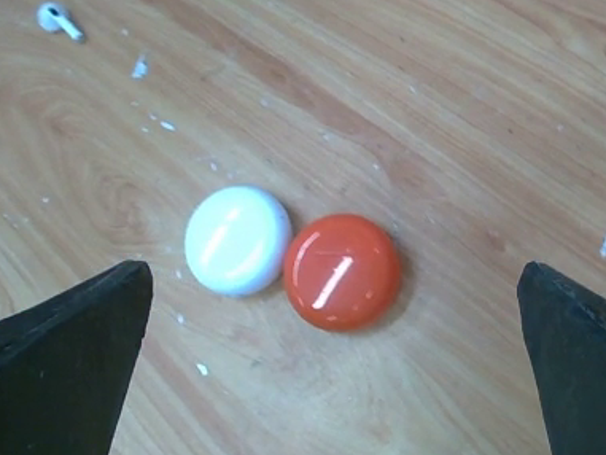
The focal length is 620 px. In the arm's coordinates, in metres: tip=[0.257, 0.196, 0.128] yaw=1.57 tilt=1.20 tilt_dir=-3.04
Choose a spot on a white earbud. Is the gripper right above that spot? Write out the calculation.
White earbud: at (51, 15)
Spot straight below the gripper: (416, 332)
Error right in the picture ≈ -0.201 m
Error up in the picture ≈ 0.180 m
Picture right, in the arm's axes = (cos(yaw), sin(yaw)) = (cos(1.57), sin(1.57)) = (0.001, 1.000)
Picture up, in the arm's axes = (-sin(yaw), cos(yaw)) = (-1.000, 0.001)
Move = error right × picture right + error up × picture up = -0.201 × (0.001, 1.000) + 0.180 × (-1.000, 0.001) = (-0.180, -0.201) m
Target = tip + move = (0.257, 0.196) + (-0.180, -0.201) = (0.077, -0.005) m
Distance to move = √((-0.180)² + (-0.201)²) = 0.270 m
Lined up (within 0.02 m)? 0.270 ≥ 0.02, so no
